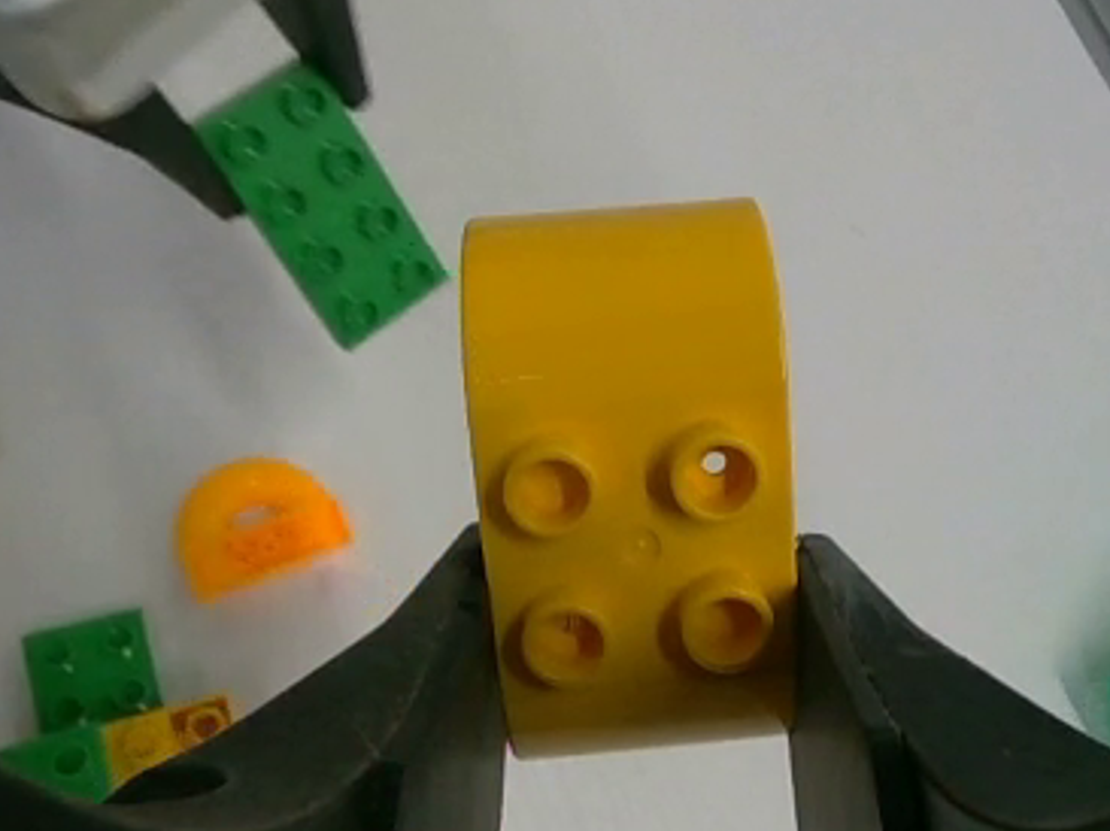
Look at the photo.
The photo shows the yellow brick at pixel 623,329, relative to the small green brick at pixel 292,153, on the right.
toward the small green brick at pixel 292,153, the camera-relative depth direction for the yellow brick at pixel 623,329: farther
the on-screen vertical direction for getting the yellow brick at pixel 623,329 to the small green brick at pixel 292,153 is up
